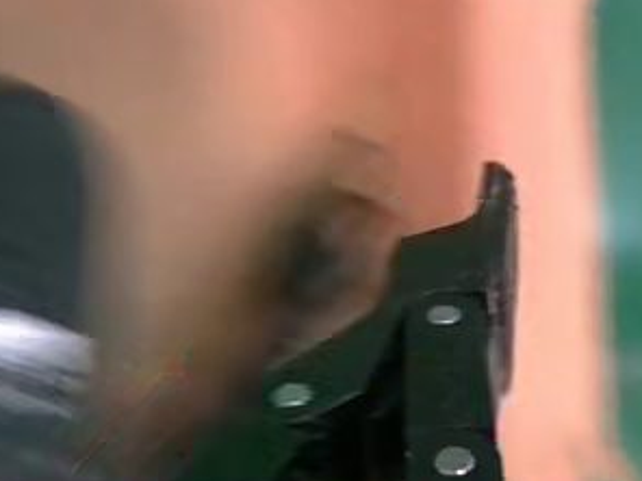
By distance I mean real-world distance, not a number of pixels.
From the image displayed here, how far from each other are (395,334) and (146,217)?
202 mm

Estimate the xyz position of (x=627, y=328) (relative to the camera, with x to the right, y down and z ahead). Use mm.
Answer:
(142, 42, 427)

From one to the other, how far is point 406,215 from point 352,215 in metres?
0.022

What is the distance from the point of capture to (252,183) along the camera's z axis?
0.328m

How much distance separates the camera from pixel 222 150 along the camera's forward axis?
32.4cm

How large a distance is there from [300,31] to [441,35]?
0.168 feet

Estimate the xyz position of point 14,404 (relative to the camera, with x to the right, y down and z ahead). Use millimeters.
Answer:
(-76, 42, 274)

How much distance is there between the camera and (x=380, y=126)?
35.8 cm

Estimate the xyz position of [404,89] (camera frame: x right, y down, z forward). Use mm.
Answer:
(32, -58, 363)

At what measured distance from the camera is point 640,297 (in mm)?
436

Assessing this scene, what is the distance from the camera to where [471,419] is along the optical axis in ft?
0.315

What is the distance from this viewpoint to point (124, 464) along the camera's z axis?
29.3cm

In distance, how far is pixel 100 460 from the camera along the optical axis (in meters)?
0.289

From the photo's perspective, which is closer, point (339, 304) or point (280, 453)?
point (280, 453)

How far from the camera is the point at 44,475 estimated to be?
0.277 metres

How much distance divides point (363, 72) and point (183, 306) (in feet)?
0.360

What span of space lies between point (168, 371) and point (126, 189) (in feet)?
0.183

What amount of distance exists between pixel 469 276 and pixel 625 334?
328 millimetres

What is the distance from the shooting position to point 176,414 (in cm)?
30.4
